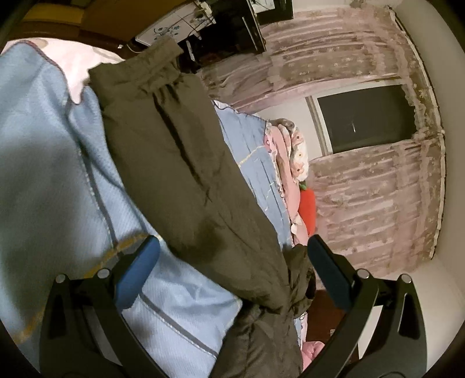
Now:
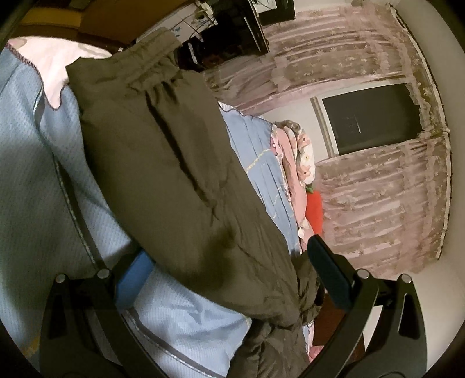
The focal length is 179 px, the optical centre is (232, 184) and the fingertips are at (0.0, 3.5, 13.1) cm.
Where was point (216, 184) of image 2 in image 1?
[210, 172]
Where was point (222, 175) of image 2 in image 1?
[215, 165]
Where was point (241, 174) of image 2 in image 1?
[233, 166]
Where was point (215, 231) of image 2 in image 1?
[208, 210]
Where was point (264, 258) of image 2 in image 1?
[253, 242]
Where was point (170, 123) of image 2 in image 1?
[173, 120]
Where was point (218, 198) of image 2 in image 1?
[211, 183]
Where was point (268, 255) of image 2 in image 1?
[256, 240]
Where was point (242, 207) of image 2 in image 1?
[233, 195]
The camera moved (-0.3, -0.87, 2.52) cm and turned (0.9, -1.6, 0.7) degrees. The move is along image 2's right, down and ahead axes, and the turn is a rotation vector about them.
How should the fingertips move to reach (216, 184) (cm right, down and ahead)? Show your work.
In image 1: (210, 172)
Lens distortion: small
With the camera's turn undone = (210, 172) rotated by (-0.9, 1.6, -0.7) degrees = (215, 175)
Shift in y = 175 - 184 = -9 px, too small to triangulate
Depth ≈ 15.1 cm
Right of the camera = (x - centre x) · depth / focal length = (216 - 232) · 15.1 / 179 = -1.3 cm
Down from the camera = (y - centre y) · depth / focal length = (184 - 184) · 15.1 / 179 = 0.0 cm
From the fingertips = (right, down, depth) - fingertips = (-1.3, 0.0, 15.1) - (0.0, 3.5, 13.1) = (-1.3, -3.5, 2.0) cm
Is that point where the fingertips would close? no
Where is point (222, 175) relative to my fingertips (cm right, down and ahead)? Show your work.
In image 1: (215, 165)
Lens distortion: small
With the camera's turn undone = (215, 165) rotated by (-0.9, 1.6, -0.7) degrees = (220, 168)
Shift in y = 168 - 175 = -7 px, too small to triangulate
Depth ≈ 16.1 cm
Right of the camera = (x - centre x) · depth / focal length = (222 - 232) · 16.1 / 179 = -0.9 cm
Down from the camera = (y - centre y) · depth / focal length = (175 - 184) · 16.1 / 179 = -0.8 cm
From the fingertips = (right, down, depth) - fingertips = (-0.9, -0.8, 16.1) - (0.0, 3.5, 13.1) = (-0.9, -4.3, 3.0) cm
Is that point where the fingertips would close? no
